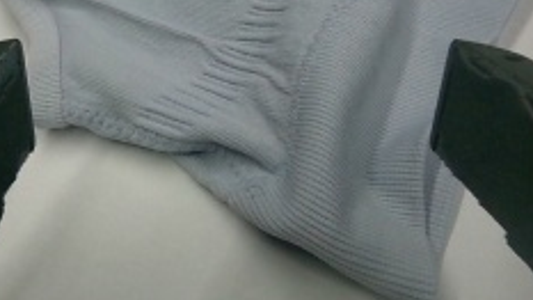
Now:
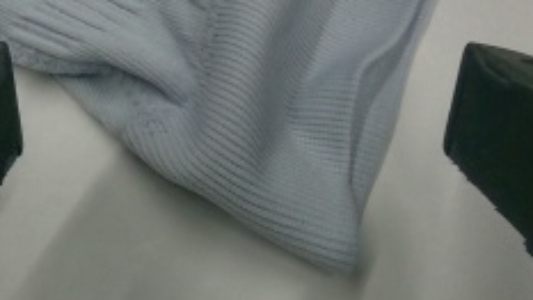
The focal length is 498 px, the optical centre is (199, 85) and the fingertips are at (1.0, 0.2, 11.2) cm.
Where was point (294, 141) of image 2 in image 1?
[373, 199]
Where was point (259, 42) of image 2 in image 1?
[336, 117]
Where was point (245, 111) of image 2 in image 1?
[329, 173]
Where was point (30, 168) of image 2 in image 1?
[155, 230]
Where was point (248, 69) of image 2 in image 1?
[328, 140]
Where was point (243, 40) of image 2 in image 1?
[322, 116]
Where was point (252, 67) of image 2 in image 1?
[332, 138]
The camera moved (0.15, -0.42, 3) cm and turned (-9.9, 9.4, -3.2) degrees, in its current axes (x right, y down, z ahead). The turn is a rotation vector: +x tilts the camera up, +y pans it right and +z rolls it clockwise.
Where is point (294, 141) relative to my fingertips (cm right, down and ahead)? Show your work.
Match in image 1: (373, 199)
Lens distortion: small
With the camera's turn undone = (373, 199) rotated by (9.9, -9.4, 3.2) degrees = (279, 115)
Disparity in y = 115 − 141 = -26 px
Pixels from centre = 115 − 85 = 30 px
Depth = (focal length × move down − pixels from centre × move ahead) / disparity = (498 × (-0.42) − 30 × 3) / (-26) = (-209.16 − 90) / (-26) = -299.16 / (-26) = 11.5 cm
Right of the camera = (x − centre x) × depth / focal length = (294 − 199) × 11.5 / 498 = 2.2 cm
Down from the camera = (y − centre y) × depth / focal length = (141 − 85) × 11.5 / 498 = 1.3 cm
Offset = (right, down, depth) − fingertips = (2.2, 1.3, 11.5) − (1.0, 0.2, 11.2) = (1.2, 1.1, 0.3) cm
Between the fingers? maybe
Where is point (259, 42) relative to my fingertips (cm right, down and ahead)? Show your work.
Match in image 1: (336, 117)
Lens distortion: small
With the camera's turn undone = (336, 117) rotated by (9.9, -9.4, 3.2) degrees = (252, 36)
Disparity in x = 252 − 259 = -7 px, too small to triangulate
Depth ≈ 12.4 cm
Right of the camera = (x − centre x) × depth / focal length = (259 − 199) × 12.4 / 498 = 1.5 cm
Down from the camera = (y − centre y) × depth / focal length = (42 − 85) × 12.4 / 498 = -1.1 cm
Offset = (right, down, depth) − fingertips = (1.5, -1.1, 12.4) − (1.0, 0.2, 11.2) = (0.5, -1.3, 1.2) cm
Between the fingers? no
